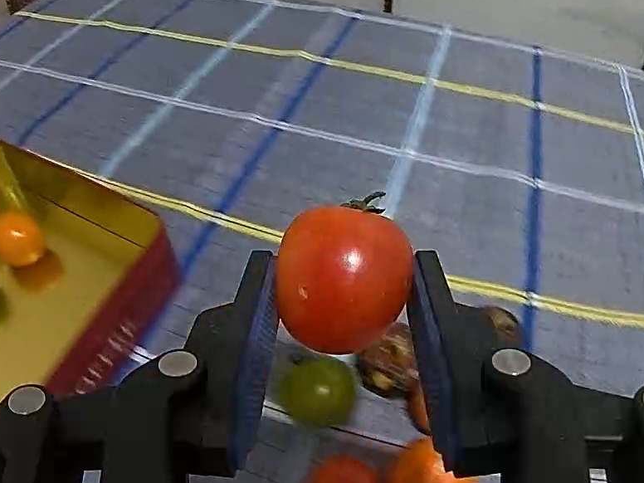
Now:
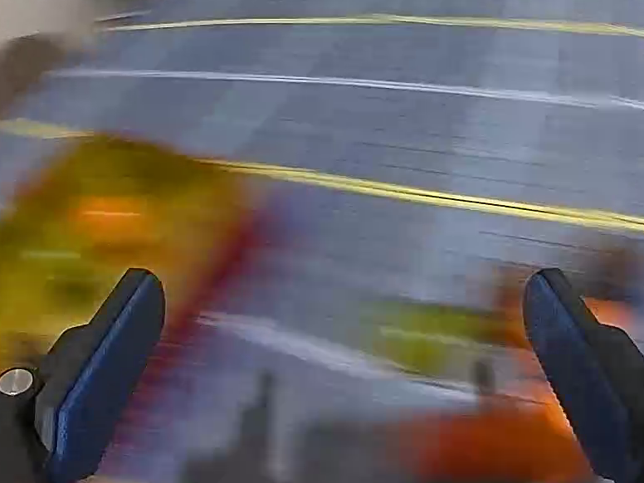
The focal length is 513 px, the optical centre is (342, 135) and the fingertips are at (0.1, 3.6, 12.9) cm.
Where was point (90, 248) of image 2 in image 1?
[4, 271]
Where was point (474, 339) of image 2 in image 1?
[366, 391]
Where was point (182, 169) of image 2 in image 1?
[104, 202]
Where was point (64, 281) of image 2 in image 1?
out of view
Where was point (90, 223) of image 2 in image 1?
[6, 245]
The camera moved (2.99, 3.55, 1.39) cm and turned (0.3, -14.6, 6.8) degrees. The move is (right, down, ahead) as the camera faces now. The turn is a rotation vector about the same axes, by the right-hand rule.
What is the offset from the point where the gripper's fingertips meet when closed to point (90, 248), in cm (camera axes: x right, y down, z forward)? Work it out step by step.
Match in image 1: (4, 271)
Lens distortion: too large to triangulate
Depth by eye ≈ 28.9 cm
Right of the camera ≈ -15.8 cm
Down from the camera ≈ 7.1 cm
From the fingertips = (right, down, depth) - fingertips = (-15.8, 7.1, 28.9) - (0.1, 3.6, 12.9) = (-15.9, 3.5, 16.0) cm
Between the fingers? no
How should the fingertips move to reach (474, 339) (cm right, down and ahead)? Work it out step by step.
Match in image 1: (366, 391)
Lens distortion: too large to triangulate
Depth by eye ≈ 21.5 cm
Right of the camera ≈ 6.0 cm
Down from the camera ≈ 9.3 cm
From the fingertips = (right, down, depth) - fingertips = (6.0, 9.3, 21.5) - (0.1, 3.6, 12.9) = (5.9, 5.7, 8.6) cm
Between the fingers? no
